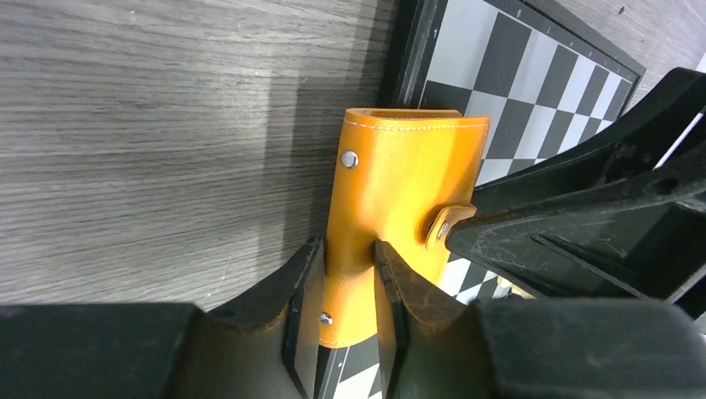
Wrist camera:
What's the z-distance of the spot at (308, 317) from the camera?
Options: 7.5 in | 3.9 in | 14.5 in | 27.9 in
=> 3.9 in
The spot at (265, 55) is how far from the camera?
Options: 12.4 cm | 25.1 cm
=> 12.4 cm
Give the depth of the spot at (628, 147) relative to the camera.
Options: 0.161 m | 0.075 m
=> 0.161 m
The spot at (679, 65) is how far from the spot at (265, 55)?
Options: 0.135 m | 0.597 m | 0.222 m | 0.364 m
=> 0.597 m
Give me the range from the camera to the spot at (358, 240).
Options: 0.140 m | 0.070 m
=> 0.140 m
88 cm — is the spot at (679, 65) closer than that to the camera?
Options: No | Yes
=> Yes
